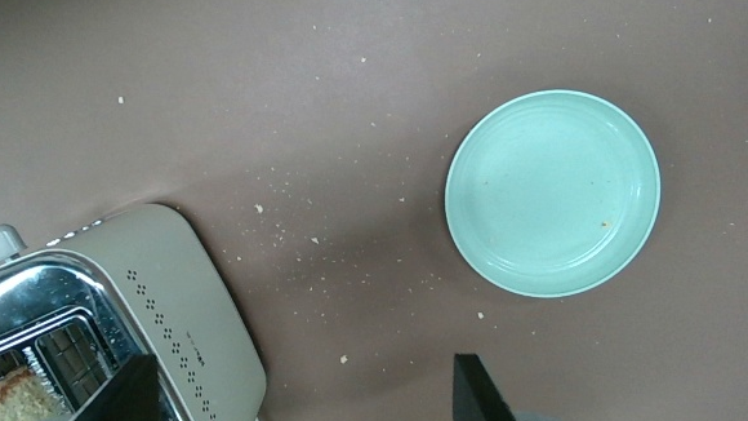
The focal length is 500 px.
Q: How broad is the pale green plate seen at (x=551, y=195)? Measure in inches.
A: 7.9
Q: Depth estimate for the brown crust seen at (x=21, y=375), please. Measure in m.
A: 0.356
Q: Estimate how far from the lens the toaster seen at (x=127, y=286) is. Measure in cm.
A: 36.1
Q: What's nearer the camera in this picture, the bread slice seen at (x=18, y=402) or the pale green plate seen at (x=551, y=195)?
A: bread slice
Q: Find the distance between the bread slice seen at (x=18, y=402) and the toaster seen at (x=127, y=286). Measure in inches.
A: 4.3
